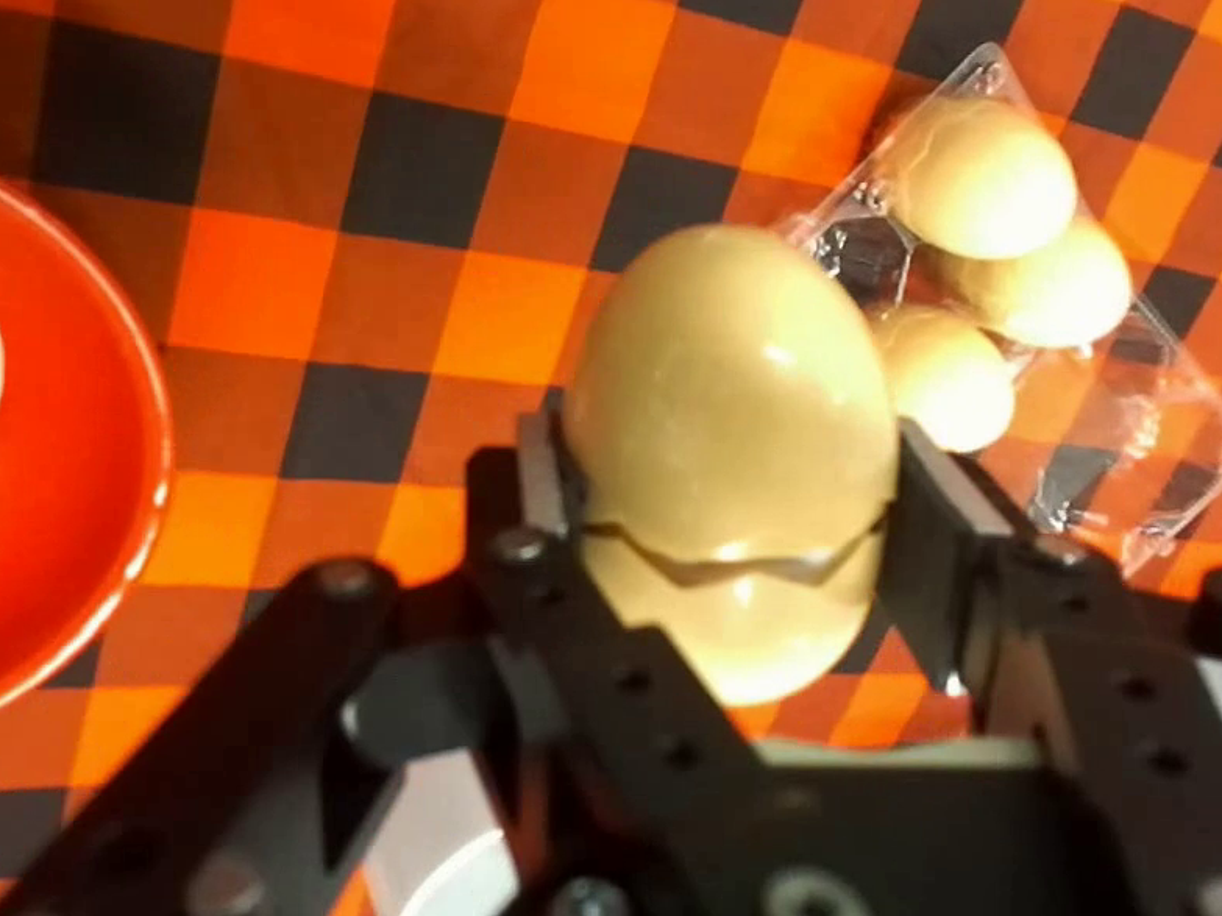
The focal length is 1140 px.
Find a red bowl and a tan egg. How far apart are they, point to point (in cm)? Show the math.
Red bowl: at (85, 529), depth: about 28.6 cm
Tan egg: at (732, 390), depth: about 14.3 cm
Offset in the image plane: about 13.8 cm
Depth offset = 28.6 - 14.3 = 14.3 cm
Total distance = sqrt(offset in the image plane^2 + depth offset^2) = sqrt(13.8^2 + 14.3^2) = 19.9 cm
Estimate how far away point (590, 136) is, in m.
0.332
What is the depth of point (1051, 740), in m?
0.097
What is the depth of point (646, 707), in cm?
9.4
